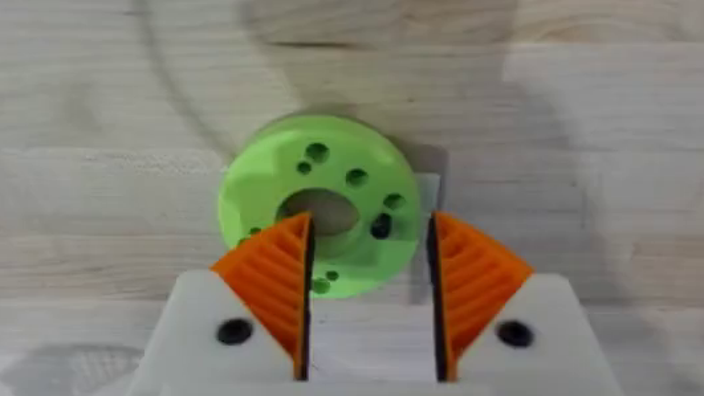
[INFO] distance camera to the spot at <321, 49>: 0.192 m.
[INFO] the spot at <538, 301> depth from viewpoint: 0.131 m.
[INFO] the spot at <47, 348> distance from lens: 0.290 m.
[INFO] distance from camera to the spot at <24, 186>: 0.232 m.
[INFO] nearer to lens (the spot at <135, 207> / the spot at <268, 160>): The spot at <268, 160>.
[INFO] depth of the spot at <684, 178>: 0.213 m.
